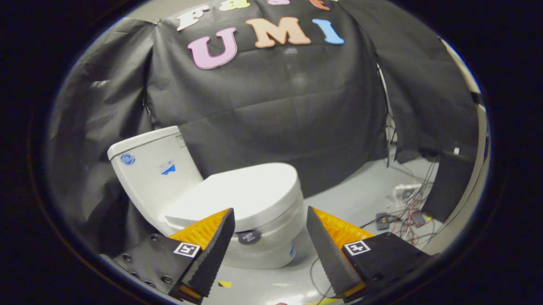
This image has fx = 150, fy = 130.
distance camera the spot at [287, 132]
Answer in cm. Answer in a sentence. Answer: Its depth is about 76.2 centimeters.
distance camera the pale grey floor at [343, 202]
Answer in cm. Answer in a sentence. Answer: Its depth is about 69.7 centimeters.
distance camera the spot at [369, 140]
Answer in cm. Answer in a sentence. Answer: Its depth is about 85.9 centimeters.
distance camera the spot at [274, 101]
Answer in cm. Answer in a sentence. Answer: Its depth is about 71.8 centimeters.
distance camera the spot at [167, 182]
Answer in cm. Answer in a sentence. Answer: Its depth is about 45.9 centimeters.
distance camera the spot at [223, 128]
Answer in cm. Answer in a sentence. Answer: Its depth is about 74.1 centimeters.
How much distance separates the camera from the spot at [235, 148] (cm)? Tell me briefly. Answer: Roughly 76.8 centimeters.
What distance is the spot at [385, 173] from the camera at (cm)? Tell me briefly. Answer: 78.5 centimeters or so.
